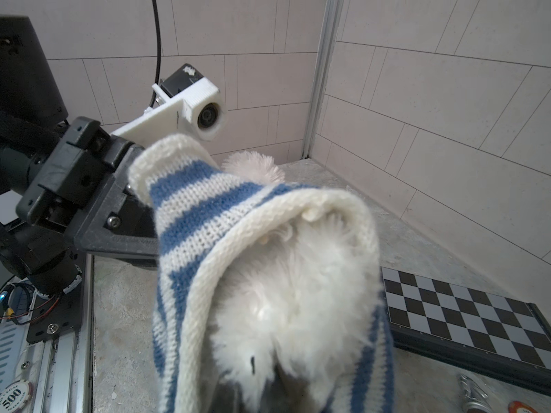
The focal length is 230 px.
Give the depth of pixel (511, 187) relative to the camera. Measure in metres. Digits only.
0.500
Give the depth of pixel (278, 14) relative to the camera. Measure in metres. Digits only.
0.666
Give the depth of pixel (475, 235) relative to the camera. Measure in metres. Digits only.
0.557
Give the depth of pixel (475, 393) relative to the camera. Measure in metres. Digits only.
0.338
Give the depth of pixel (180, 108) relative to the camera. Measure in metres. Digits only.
0.170
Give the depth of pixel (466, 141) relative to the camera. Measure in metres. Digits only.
0.543
